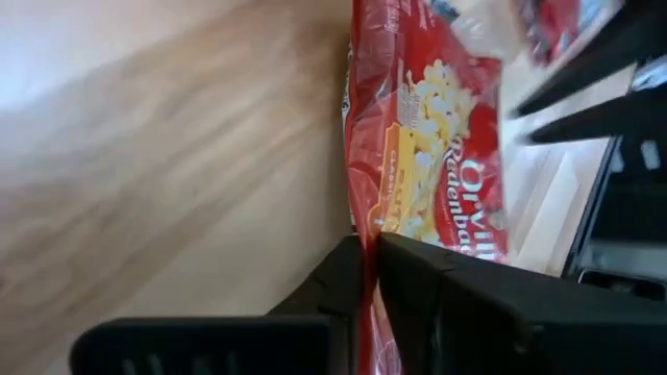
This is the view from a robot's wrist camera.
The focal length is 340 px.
lateral offset of the popcorn bag located at [431, 155] from the gripper fingers? Don't guess: give "not visible" if it isn't shown. -> Right: 0.028 m
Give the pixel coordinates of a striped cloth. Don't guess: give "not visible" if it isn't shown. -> not visible
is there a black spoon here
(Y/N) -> N
